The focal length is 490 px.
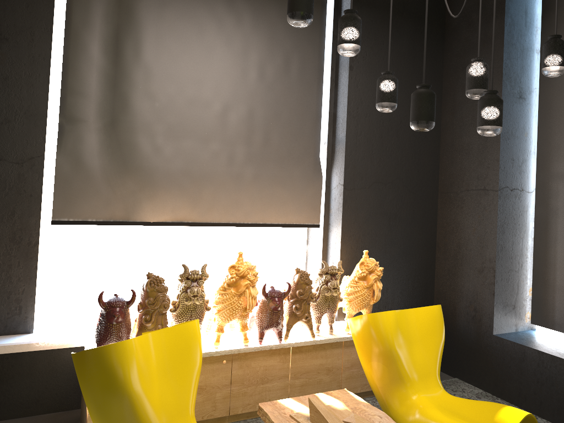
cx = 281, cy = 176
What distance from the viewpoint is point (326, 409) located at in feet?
8.90

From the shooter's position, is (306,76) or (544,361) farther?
(306,76)

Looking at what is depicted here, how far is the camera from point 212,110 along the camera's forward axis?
3.91 m

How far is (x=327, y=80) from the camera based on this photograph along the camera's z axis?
14.6ft

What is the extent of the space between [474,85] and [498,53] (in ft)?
5.53

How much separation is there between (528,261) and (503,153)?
998mm

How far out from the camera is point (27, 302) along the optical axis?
10.8 feet

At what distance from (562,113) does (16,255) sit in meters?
4.36

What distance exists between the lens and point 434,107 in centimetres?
244

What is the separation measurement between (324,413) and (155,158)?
211 centimetres

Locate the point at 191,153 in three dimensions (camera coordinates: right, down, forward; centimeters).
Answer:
(-71, -18, 382)

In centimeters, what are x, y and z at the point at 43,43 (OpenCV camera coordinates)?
(-164, -91, 335)

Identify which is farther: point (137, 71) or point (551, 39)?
point (137, 71)

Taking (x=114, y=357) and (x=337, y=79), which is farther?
(x=337, y=79)

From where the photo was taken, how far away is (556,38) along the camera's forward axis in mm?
2808

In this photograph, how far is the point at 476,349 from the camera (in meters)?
4.22

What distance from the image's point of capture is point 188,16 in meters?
3.81

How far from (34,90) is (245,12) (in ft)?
5.71

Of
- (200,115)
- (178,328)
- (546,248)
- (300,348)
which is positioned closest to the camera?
(178,328)

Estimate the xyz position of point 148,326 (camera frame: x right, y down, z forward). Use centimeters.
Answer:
(-83, 94, 304)

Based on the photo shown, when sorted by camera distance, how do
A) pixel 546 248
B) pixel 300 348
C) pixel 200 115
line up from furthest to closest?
pixel 546 248, pixel 200 115, pixel 300 348

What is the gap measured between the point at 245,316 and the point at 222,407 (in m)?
0.62

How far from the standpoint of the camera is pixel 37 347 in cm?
316
